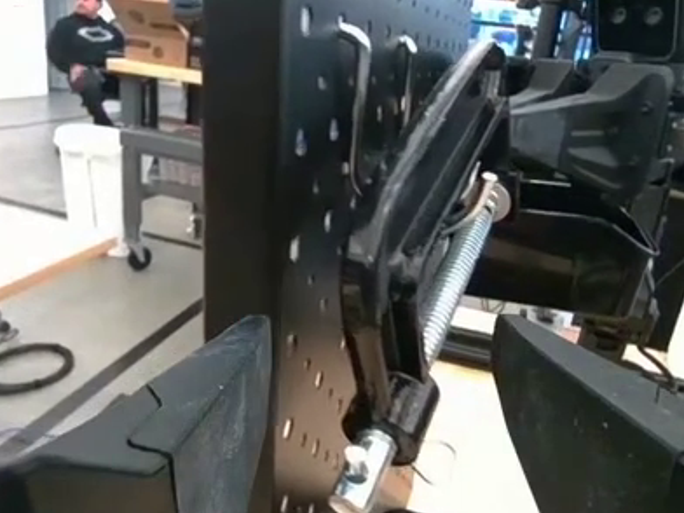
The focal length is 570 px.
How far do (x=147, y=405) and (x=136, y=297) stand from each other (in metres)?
2.71

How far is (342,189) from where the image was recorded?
6.18 inches

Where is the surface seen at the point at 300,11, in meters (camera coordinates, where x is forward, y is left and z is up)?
(0.121, 0.009, 0.053)

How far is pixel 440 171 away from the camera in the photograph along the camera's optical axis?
0.17m

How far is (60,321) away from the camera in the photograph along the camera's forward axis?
2.32m

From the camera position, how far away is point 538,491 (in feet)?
0.31

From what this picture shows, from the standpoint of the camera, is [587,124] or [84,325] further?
[84,325]

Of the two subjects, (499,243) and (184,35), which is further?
(184,35)

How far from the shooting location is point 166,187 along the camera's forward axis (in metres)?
2.88

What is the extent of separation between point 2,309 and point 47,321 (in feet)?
0.75

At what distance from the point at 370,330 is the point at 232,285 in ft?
0.12

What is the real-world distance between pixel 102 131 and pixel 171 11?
730 mm

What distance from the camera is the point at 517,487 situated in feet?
1.83

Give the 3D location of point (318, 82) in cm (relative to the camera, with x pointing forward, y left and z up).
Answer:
(13.5, 0.6, 4.2)

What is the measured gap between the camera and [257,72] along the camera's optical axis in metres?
0.12

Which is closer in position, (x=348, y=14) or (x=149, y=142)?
(x=348, y=14)

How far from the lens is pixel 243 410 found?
82 mm

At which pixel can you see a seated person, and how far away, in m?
[95, 44], 2.864 m
